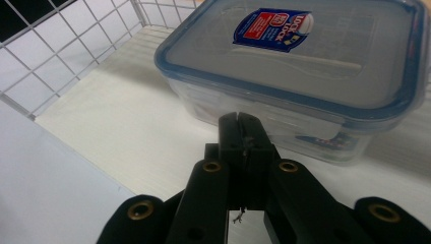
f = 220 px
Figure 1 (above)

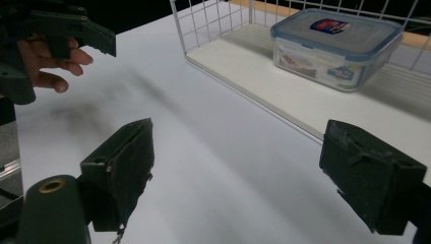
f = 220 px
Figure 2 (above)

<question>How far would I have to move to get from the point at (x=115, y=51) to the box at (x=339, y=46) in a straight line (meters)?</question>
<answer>roughly 0.232 m</answer>
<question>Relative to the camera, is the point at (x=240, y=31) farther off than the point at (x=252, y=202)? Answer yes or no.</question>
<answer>yes</answer>
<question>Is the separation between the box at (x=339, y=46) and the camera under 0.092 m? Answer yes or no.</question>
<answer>no</answer>
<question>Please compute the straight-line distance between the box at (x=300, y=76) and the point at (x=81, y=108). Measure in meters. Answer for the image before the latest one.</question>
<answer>roughly 0.180 m</answer>
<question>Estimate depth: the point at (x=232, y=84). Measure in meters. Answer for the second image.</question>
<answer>roughly 0.297 m</answer>
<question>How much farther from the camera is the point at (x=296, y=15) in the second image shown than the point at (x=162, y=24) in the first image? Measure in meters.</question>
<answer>0.042 m</answer>
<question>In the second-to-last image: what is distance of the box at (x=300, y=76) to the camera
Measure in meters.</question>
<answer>roughly 0.095 m</answer>
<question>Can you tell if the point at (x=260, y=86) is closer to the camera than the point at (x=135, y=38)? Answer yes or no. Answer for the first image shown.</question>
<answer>yes</answer>
